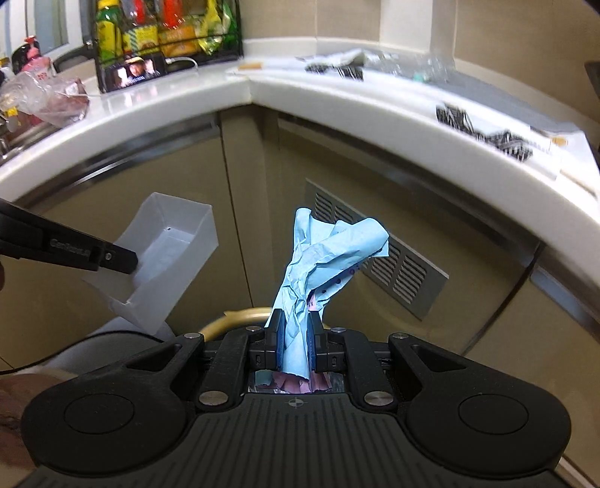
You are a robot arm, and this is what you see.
Depth to the spot at pixel [351, 226], please. Report lengths in mm. Roughly is fine. Answer: Approximately 165mm.
Tell me the distance from the viewpoint to the bottle rack. Report lengths in mm. Roughly is fine. Answer: Approximately 487mm.
So how far is the crumpled light-blue paper wad located at [326, 255] from the spot at pixel [244, 341] in mm? Roughly is fine. Answer: Approximately 84mm.
Distance of the spot at pixel [509, 385] from the lens in mm? Roughly is fine. Answer: Approximately 50mm.
